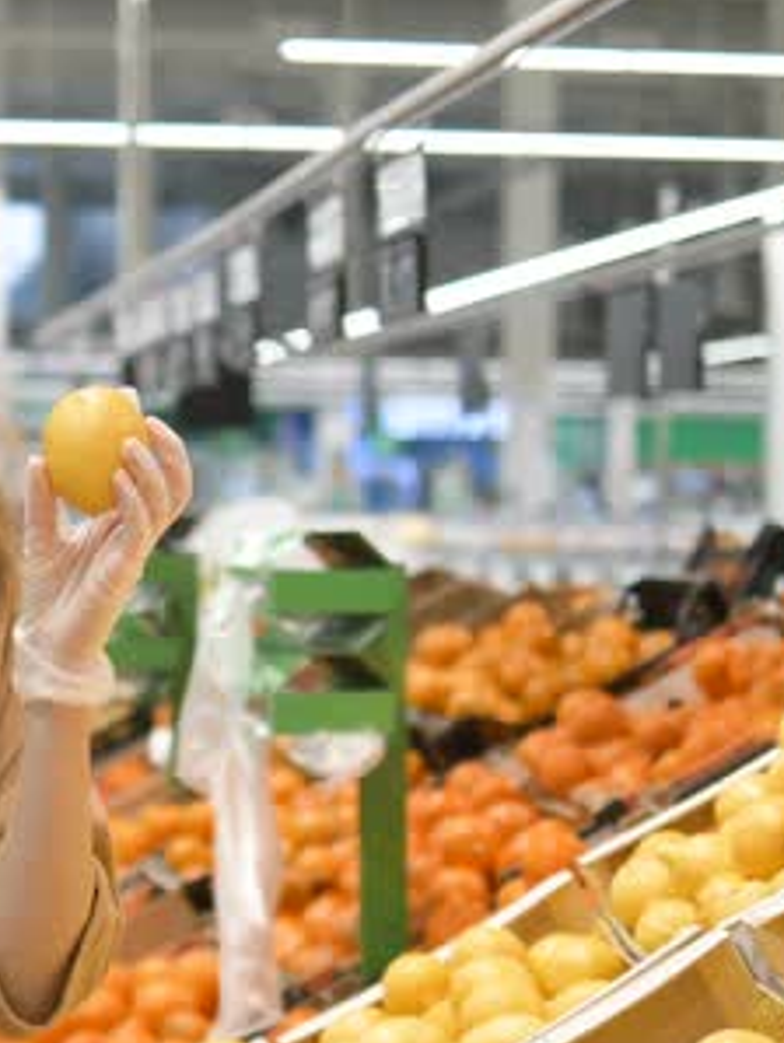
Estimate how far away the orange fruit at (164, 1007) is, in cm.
352.7
